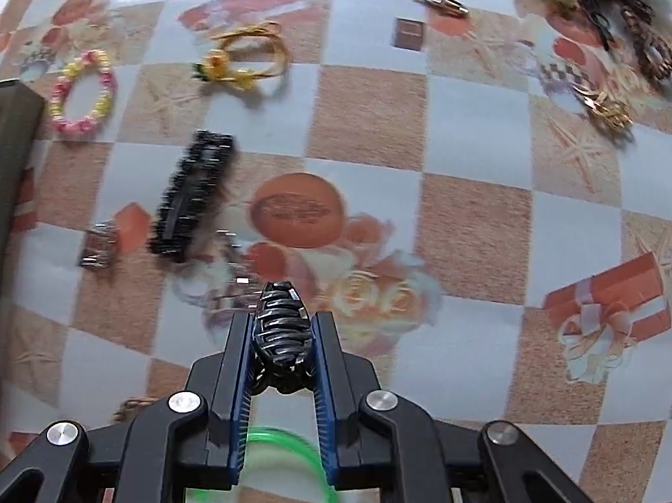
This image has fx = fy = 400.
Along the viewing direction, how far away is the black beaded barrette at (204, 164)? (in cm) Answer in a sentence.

The depth of the black beaded barrette at (204, 164) is 22.8 centimeters.

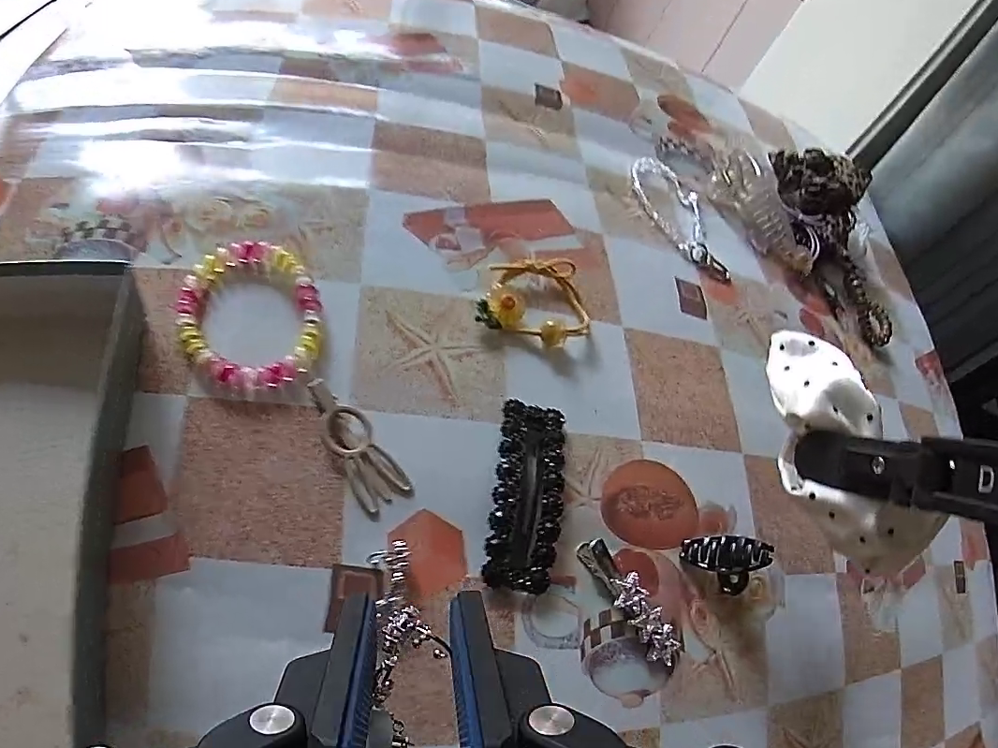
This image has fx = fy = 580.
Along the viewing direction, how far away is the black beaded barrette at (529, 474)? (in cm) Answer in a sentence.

The depth of the black beaded barrette at (529, 474) is 22.7 centimeters.

